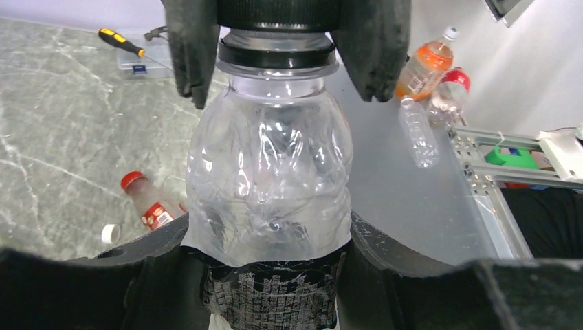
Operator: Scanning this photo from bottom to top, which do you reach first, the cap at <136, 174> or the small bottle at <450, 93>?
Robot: The cap.
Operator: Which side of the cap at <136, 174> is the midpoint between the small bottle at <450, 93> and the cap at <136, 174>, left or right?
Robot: Right.
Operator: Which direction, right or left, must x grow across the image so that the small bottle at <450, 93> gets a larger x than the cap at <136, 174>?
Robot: Right.
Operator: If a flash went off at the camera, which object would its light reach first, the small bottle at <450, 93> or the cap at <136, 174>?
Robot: The cap.
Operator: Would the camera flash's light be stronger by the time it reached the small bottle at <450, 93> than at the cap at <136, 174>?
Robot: No.
